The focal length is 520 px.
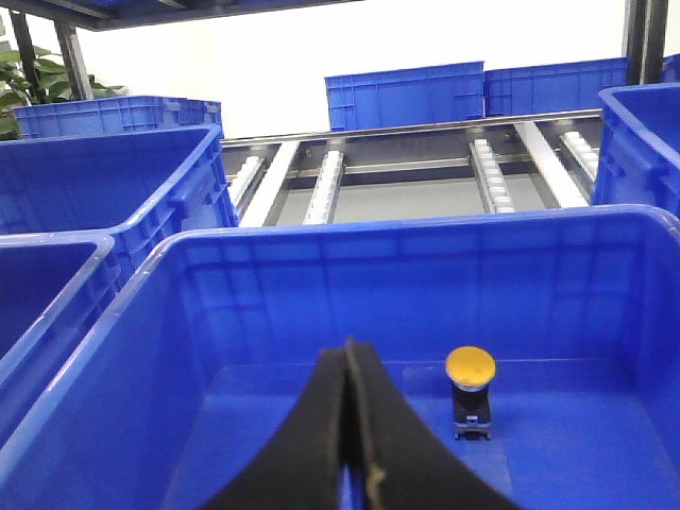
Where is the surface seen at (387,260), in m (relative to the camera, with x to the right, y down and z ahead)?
(0.038, 0.015, 0.460)

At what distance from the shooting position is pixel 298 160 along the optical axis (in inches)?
42.53

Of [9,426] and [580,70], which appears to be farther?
[580,70]

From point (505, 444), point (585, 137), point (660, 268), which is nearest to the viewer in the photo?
point (660, 268)

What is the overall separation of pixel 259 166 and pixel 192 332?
622 millimetres

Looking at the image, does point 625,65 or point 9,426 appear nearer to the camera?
point 9,426

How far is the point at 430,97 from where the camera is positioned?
1.36m

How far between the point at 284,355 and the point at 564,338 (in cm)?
27.0

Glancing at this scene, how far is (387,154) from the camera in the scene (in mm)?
1091

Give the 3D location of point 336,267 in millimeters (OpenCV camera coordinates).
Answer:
(-7, 21, 469)

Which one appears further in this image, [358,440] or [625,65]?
[625,65]

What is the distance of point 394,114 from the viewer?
1.38 metres

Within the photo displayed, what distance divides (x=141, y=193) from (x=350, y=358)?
0.78m

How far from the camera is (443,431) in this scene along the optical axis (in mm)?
451

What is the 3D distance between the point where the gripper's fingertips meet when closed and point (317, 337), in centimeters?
40.2

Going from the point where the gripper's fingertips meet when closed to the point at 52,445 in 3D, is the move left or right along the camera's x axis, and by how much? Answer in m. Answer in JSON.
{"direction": "left", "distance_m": 0.169}

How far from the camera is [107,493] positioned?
35.1 cm

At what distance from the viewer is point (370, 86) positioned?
1.36m

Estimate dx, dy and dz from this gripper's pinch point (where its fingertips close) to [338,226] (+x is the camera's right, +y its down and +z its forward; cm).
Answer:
(-0.6, -4.7, 33.8)

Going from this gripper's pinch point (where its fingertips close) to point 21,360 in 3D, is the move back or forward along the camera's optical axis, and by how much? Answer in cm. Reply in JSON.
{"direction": "forward", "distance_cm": 23.7}

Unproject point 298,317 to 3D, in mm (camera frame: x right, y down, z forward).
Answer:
(-45, 71, 503)

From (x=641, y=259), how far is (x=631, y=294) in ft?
0.12

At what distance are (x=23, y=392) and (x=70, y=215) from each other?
0.56 m

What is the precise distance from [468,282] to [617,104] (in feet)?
1.12

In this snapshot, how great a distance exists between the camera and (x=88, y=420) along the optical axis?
1.110 feet

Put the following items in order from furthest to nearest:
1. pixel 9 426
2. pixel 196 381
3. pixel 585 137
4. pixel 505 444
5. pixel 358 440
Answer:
1. pixel 585 137
2. pixel 196 381
3. pixel 505 444
4. pixel 9 426
5. pixel 358 440

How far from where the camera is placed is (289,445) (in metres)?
0.08
